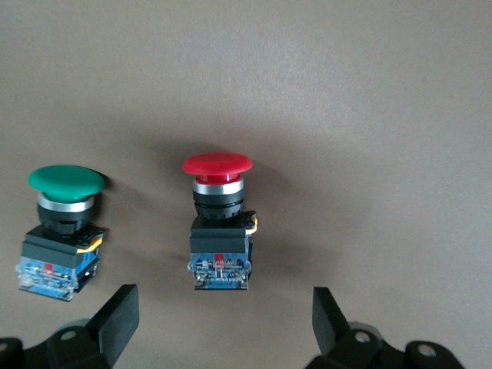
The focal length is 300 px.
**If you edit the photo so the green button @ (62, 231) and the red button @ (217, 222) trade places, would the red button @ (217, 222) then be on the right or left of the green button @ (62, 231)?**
Left.

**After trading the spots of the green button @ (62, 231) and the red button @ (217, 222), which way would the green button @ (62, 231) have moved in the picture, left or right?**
Right.

